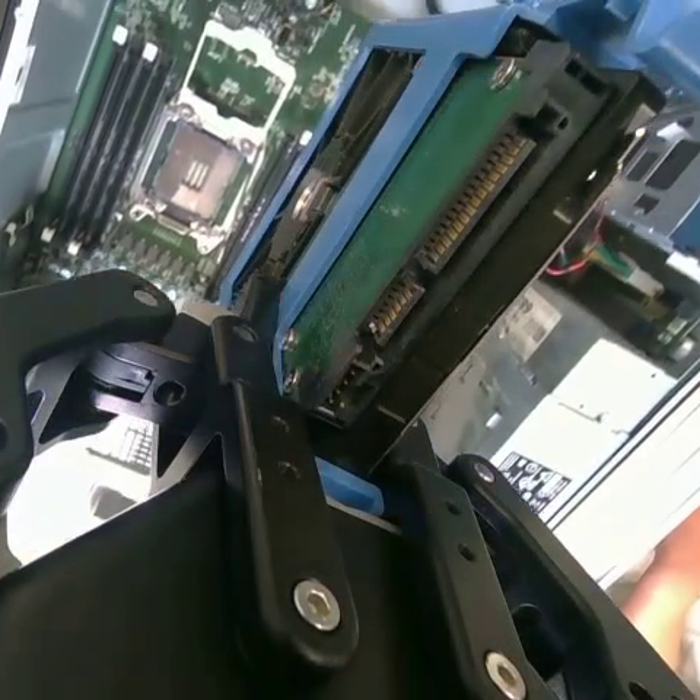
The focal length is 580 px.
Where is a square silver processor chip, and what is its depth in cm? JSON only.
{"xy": [200, 168], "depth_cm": 42.5}
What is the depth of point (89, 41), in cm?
37.7
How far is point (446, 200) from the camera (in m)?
0.10
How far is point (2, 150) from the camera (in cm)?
31.0
